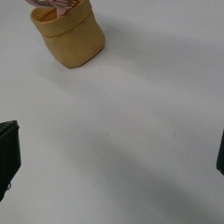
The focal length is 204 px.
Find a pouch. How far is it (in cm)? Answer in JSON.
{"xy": [69, 33], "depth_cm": 25.1}
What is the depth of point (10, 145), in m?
0.080
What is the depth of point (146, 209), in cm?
17.3
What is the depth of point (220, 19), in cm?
27.7
